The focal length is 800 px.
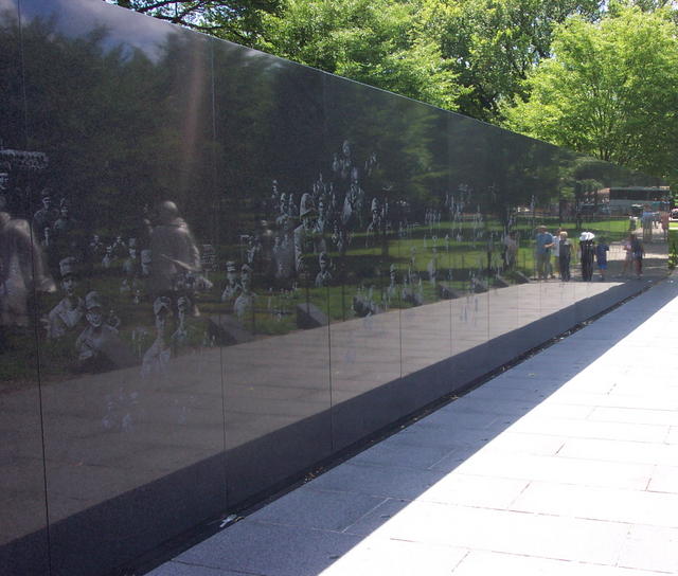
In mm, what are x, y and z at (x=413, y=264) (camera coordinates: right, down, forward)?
(754, -241, 8086)

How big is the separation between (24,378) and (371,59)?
71.1ft

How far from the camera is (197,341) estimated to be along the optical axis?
493 centimetres

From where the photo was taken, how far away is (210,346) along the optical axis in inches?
198

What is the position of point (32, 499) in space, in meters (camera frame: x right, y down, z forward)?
(-1.45, 1.00, 3.78)

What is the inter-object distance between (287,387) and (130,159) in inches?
86.3

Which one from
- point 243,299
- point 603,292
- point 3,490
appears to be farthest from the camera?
point 603,292

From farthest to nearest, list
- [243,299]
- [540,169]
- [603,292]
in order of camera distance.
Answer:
[603,292] > [540,169] > [243,299]

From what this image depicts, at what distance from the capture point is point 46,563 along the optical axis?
3885mm

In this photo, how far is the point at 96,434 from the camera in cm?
415

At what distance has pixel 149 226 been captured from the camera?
4555 millimetres

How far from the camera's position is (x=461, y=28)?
45250mm

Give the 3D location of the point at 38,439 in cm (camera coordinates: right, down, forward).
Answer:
(-143, 72, 381)

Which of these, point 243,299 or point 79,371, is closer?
point 79,371

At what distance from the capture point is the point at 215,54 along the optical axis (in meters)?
5.17

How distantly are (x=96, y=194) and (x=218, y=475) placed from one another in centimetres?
200

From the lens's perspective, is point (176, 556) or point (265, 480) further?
point (265, 480)

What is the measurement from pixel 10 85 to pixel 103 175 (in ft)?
2.23

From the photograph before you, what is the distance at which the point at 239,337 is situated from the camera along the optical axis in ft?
17.5

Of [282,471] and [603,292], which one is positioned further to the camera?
[603,292]

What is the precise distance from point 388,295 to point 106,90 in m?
3.86

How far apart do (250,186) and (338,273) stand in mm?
1446

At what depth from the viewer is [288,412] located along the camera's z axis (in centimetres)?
588
